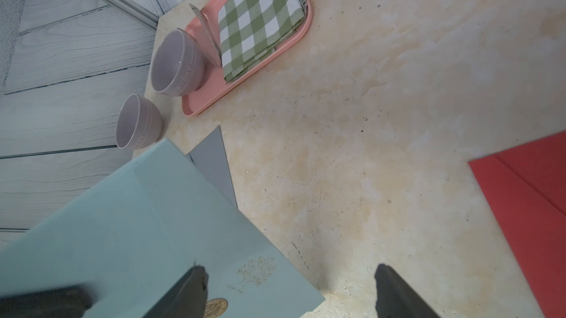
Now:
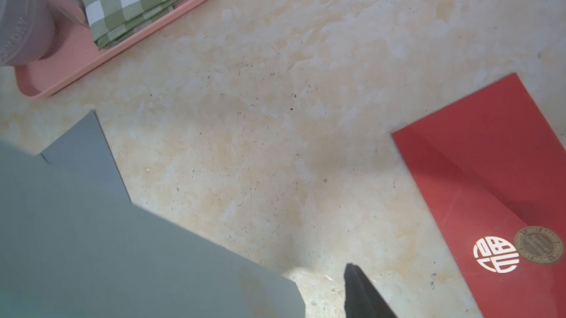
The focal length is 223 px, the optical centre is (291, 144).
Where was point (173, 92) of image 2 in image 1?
[269, 113]
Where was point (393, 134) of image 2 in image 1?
[470, 163]
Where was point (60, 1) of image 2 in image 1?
[209, 51]
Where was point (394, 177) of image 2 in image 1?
[468, 209]
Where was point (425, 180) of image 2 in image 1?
[511, 219]
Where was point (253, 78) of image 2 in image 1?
[330, 103]
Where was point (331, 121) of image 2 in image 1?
[400, 145]
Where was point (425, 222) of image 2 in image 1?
[507, 268]
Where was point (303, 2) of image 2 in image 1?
[380, 33]
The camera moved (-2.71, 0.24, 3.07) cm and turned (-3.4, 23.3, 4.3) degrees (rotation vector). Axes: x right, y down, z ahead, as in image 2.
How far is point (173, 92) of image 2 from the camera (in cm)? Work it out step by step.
Match in image 1: (269, 113)
Lens distortion: small
With the camera's turn undone = (269, 113) rotated by (3.4, -23.3, -4.3) degrees = (164, 100)
Parallax in x = 164 - 173 = -9 px, too small to triangulate
Depth ~ 25.2 cm
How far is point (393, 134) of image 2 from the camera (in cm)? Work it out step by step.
Match in image 1: (470, 163)
Lens distortion: small
With the camera's turn undone = (470, 163) rotated by (3.4, -23.3, -4.3) degrees = (353, 139)
Parallax in x = 353 - 393 = -40 px
Pixels from centre = 353 - 291 = 62 px
Depth = (focal length * move right - pixels from centre * move ahead) / parallax = (223 * (-2.71) - 62 * 3.07) / (-40) = (-604.33 - 190.34) / (-40) = -794.67 / (-40) = 19.9 cm
